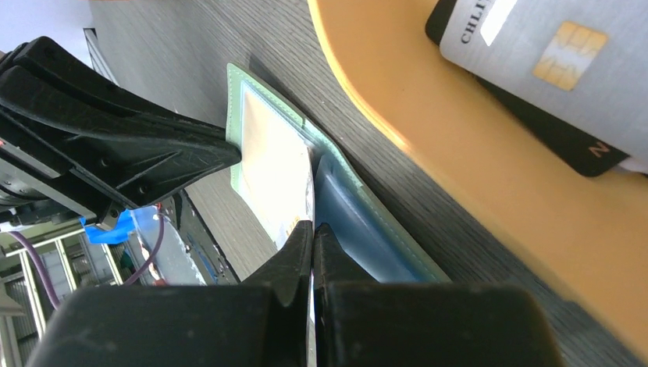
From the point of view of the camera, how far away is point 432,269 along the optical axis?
4.78 inches

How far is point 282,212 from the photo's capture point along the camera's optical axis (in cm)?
19.3

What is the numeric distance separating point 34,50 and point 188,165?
9.5 cm

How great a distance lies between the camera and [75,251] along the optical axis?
393.5 centimetres

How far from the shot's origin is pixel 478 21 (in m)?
0.077

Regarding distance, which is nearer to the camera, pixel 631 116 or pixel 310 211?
pixel 631 116

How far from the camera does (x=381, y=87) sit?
7.2 centimetres

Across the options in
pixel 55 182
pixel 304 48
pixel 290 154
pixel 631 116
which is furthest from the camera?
pixel 55 182

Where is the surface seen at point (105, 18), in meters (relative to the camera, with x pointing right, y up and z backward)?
(-0.280, 0.212, -0.428)

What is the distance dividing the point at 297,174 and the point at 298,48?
59 millimetres

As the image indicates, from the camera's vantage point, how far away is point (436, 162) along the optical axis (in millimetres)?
61

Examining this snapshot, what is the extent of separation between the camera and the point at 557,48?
67 millimetres

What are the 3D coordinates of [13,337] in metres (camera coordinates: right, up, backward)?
(-3.164, -1.572, -3.346)

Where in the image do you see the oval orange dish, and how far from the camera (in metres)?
[461, 144], 0.066 metres

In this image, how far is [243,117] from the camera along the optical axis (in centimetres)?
19.3

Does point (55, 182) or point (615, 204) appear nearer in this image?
point (615, 204)

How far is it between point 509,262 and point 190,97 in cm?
25.5
